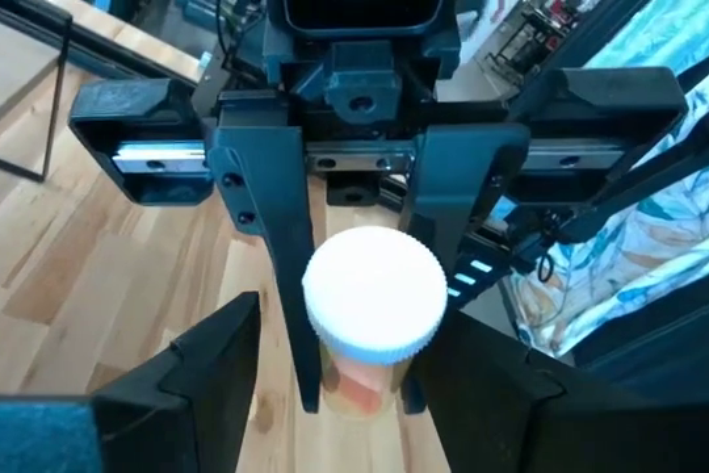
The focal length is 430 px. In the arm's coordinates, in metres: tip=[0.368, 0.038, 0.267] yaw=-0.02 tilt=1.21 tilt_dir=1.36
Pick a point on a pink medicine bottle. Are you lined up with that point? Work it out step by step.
Pink medicine bottle: pixel (374, 281)
Where the gripper would land if it went straight down: below the image
Offset right in the image ≈ -0.010 m
Offset up in the image ≈ -0.014 m (as if seen from straight overhead; perspective puts the point's pixel above the landing spot)
Image right, in the arm's axes = (cos(yaw), sin(yaw)) = (cos(-0.02), sin(-0.02)) = (1.000, -0.020)
Image up, in the arm's axes = (-sin(yaw), cos(yaw)) = (0.020, 1.000)
Move = offset right · image right + offset up · image up = -0.010 · (1.000, -0.020) + (-0.014) · (0.020, 1.000) = (-0.010, -0.014) m
New position = tip + move = (0.368, 0.038) + (-0.010, -0.014) = (0.358, 0.024) m
Length of the move = √((-0.010)² + (-0.014)²) = 0.017 m
Lined up (within 0.02 m)? 0.017 < 0.02, so yes
